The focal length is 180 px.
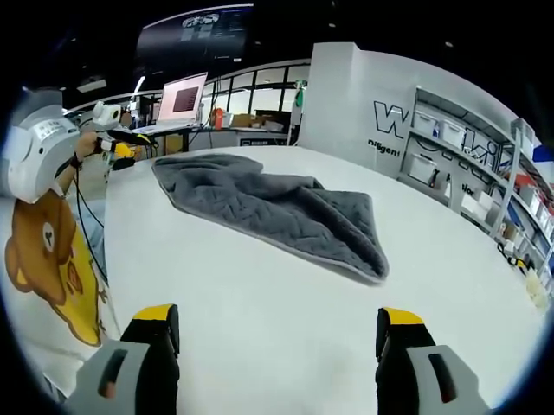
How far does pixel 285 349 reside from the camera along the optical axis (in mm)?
124

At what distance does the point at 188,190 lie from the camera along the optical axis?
30.0 cm

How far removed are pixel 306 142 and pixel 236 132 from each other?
1.334 meters

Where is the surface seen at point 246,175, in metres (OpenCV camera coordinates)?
(-0.059, -0.084, 0.326)

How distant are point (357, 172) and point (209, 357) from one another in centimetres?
89.5

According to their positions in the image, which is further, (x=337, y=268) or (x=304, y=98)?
(x=304, y=98)

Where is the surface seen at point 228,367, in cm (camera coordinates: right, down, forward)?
(-3.8, 11.2, 10.3)

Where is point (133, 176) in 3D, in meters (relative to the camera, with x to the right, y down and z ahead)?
(-0.437, -0.135, 0.413)

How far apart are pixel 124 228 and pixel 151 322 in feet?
0.783

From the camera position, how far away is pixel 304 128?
2855 millimetres

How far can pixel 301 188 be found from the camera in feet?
1.114

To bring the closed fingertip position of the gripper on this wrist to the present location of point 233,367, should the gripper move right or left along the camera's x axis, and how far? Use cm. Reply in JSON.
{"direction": "left", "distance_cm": 4.6}

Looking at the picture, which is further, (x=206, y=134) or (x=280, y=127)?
(x=280, y=127)

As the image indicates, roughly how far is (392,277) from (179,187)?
1.261ft

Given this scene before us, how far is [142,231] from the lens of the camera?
221mm

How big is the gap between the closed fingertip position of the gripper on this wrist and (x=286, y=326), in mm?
43

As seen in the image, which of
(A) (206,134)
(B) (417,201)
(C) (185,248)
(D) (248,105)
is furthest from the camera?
(D) (248,105)

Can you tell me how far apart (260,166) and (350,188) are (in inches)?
11.24

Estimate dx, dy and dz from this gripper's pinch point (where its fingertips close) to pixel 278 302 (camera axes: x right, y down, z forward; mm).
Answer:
(-11, 24, 39)

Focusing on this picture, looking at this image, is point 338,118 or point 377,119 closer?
point 377,119

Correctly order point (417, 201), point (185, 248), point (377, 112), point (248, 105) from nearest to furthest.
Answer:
point (185, 248), point (417, 201), point (377, 112), point (248, 105)

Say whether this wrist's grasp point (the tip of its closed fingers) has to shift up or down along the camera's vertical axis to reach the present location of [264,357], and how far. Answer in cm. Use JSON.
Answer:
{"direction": "down", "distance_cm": 5.3}

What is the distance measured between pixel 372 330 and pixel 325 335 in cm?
5.2

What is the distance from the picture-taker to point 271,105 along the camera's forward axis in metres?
3.641

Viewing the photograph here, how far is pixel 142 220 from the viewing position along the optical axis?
0.245m

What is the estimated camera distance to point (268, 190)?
1.039ft

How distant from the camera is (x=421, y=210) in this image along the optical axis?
50.2cm
